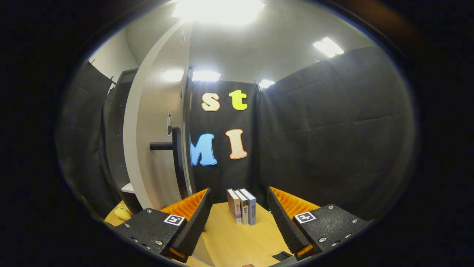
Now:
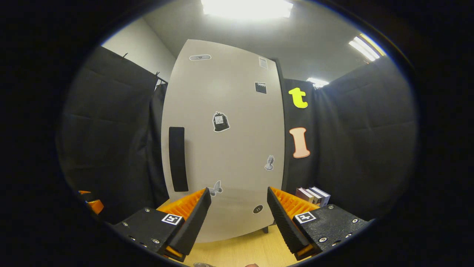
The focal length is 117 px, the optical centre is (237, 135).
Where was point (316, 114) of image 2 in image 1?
[256, 115]
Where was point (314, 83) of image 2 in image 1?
[258, 84]
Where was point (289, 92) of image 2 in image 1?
[230, 94]
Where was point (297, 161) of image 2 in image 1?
[234, 162]
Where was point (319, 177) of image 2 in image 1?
[261, 177]
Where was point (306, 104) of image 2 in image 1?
[245, 105]
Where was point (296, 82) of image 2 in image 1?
[238, 84]
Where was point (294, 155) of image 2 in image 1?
[231, 156]
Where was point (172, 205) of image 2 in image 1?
on the gripper
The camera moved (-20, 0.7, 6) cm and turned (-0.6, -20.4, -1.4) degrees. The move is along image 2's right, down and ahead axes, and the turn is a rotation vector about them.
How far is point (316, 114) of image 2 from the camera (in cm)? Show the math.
In image 1: (256, 115)
Lens distortion: too large to triangulate
Estimated depth ≈ 96.2 cm
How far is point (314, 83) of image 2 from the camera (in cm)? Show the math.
In image 1: (258, 84)
Lens distortion: too large to triangulate
Estimated depth ≈ 103.6 cm
